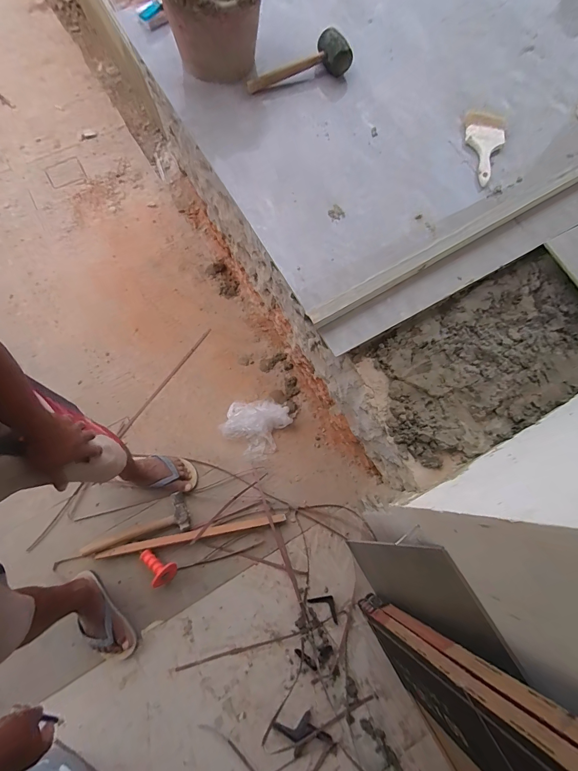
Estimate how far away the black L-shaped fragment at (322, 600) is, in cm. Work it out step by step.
Edge pixels: (307, 600), (337, 624)
True span parallel to the image plane ≈ 11.3 cm
Apparent span = sqrt((337 - 307)^2 + (624 - 600)^2) = 38 px
Focal length ≈ 370 px
Distance = focal length * true span / apparent span = 370 * 11.3 / 38 = 110.0 cm
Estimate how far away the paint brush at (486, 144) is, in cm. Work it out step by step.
Edge pixels: (481, 111), (484, 188)
True span parallel to the image plane ≈ 20.3 cm
Apparent span = sqrt((484 - 481)^2 + (188 - 111)^2) = 77 px
Distance = focal length * true span / apparent span = 370 * 20.3 / 77 = 97.5 cm
